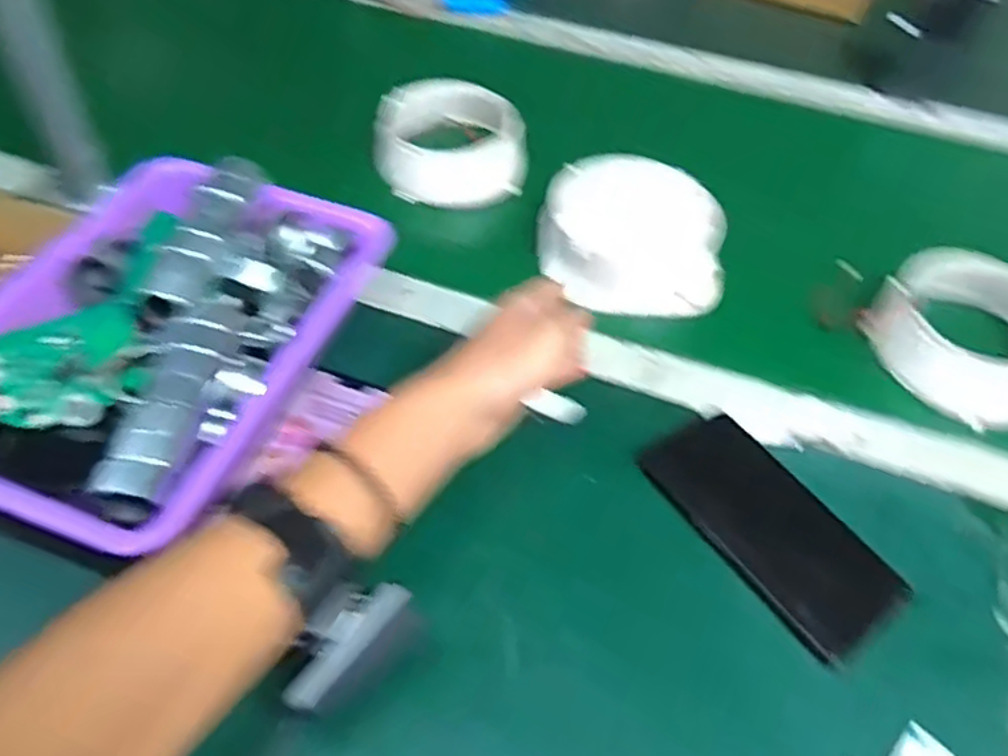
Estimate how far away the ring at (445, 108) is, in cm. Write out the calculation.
Edges: (373, 144), (526, 144)
Real size parallel to the image plane ≈ 14.5 cm
Size in pixels = 526 - 373 = 153 px
Focal length ≈ 780 px
Depth = focal length * real size / size in pixels = 780 * 14.5 / 153 = 73.9 cm
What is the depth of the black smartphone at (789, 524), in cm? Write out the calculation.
Edges: (674, 430), (871, 633)
Real size parallel to the image plane ≈ 17.6 cm
Size in pixels = sqrt((871 - 674)^2 + (633 - 430)^2) = 283 px
Depth = focal length * real size / size in pixels = 780 * 17.6 / 283 = 48.5 cm
